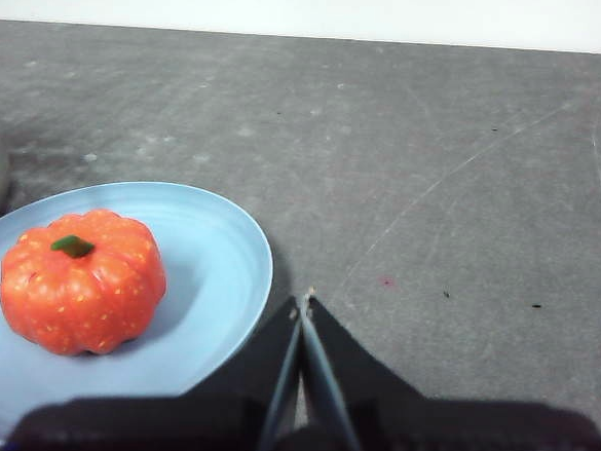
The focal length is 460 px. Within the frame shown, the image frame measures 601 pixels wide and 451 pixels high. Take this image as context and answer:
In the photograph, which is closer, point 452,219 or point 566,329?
point 566,329

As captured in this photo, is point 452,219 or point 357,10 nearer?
point 452,219

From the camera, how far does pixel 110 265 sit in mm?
233

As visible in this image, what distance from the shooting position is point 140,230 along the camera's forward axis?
255mm

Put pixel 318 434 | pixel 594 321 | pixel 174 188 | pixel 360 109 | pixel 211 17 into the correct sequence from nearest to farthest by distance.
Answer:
pixel 318 434
pixel 594 321
pixel 174 188
pixel 360 109
pixel 211 17

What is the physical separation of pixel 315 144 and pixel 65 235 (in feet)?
0.856

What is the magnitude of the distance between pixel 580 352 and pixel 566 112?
0.339 metres

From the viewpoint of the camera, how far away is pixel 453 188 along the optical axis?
0.386 meters

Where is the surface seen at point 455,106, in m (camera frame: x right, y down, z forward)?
(0.174, -0.134, 0.518)

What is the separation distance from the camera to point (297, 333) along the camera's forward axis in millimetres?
109

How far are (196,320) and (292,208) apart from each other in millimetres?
128

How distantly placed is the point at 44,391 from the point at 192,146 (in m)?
0.265

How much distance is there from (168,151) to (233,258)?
0.176 m

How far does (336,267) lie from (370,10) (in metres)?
0.528

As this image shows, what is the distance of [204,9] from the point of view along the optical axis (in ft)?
2.438

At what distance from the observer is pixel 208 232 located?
0.330 meters

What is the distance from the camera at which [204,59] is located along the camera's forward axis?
645 millimetres

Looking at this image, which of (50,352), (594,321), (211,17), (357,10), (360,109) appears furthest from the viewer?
(211,17)

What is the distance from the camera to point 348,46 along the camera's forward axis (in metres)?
0.695

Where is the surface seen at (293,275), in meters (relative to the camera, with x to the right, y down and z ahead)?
(-0.005, 0.033, 0.307)

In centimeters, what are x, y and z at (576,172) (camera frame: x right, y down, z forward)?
(24.1, -4.7, 40.5)

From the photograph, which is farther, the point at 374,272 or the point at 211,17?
the point at 211,17

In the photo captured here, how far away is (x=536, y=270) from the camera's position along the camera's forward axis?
0.309m
